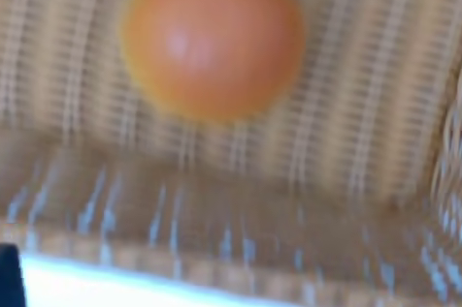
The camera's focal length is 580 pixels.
### For moving the tan basket at (346,201) to the orange at (214,40), state the direction in the image: up or down.
(1) up (2) down
(1) up

### Horizontally in the photo, is the path from the orange at (214,40) to the tan basket at (346,201) to the right or to the left?
(1) left (2) right
(2) right

